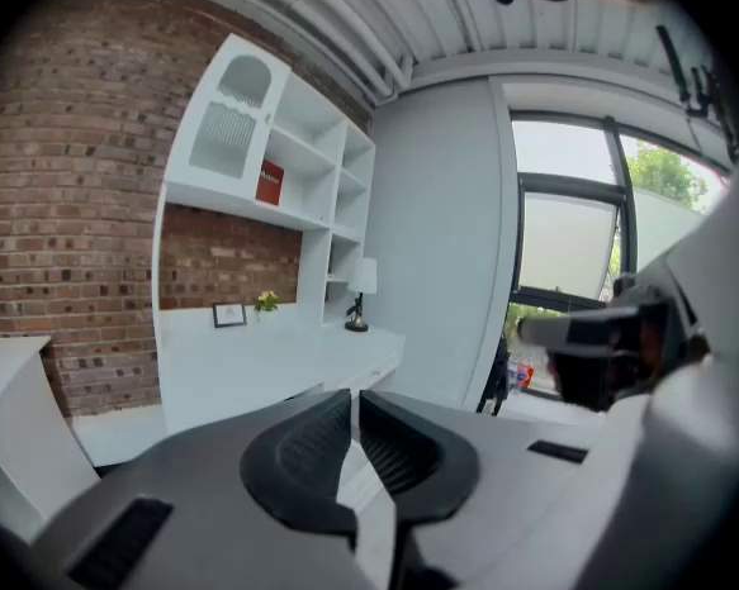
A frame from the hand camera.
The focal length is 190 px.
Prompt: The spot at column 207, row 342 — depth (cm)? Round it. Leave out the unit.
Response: 55

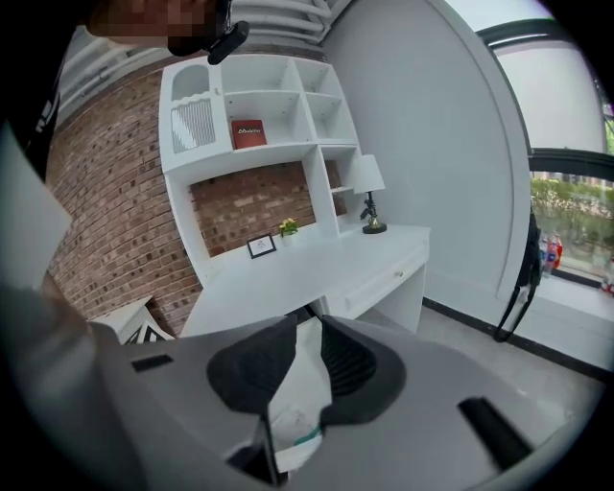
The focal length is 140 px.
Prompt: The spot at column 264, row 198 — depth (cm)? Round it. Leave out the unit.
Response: 89

